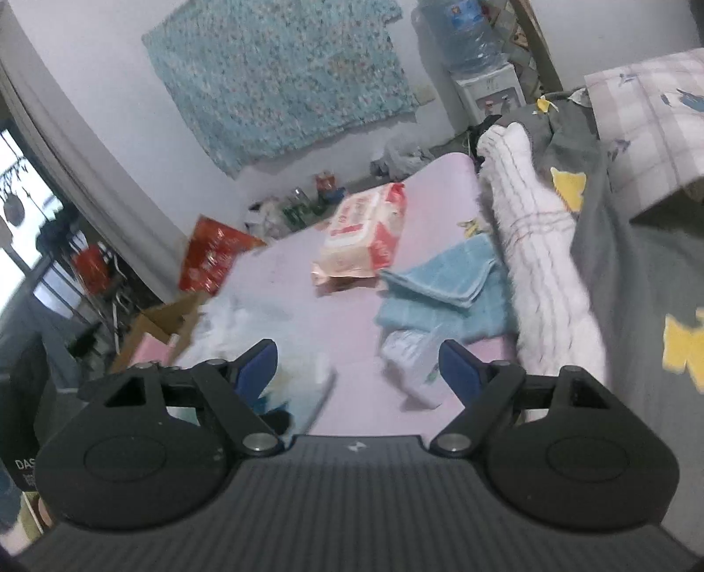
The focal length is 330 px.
Can you tell if the spot at x=238, y=104 is closer to the camera than the spot at x=575, y=284? Write 1 for yes and 0 for no. 0
Tell me the distance from the camera to the spot at x=86, y=165. approximately 1.2 meters
More than 1 meter between the camera and the spot at x=102, y=350? Write 1 for yes and 0 for no. 1
Which is more close to camera, the spot at x=160, y=83 or the spot at x=389, y=494? the spot at x=389, y=494
Judging from the image, how far is the spot at x=389, y=494 from the spot at x=160, y=83? approximately 2.3 meters
Compute the depth of the spot at x=334, y=55 in camera coordinates. approximately 1.4 meters
Tell me how far it is between the spot at x=86, y=165 and the spot at x=102, y=350. approximately 1.5 meters
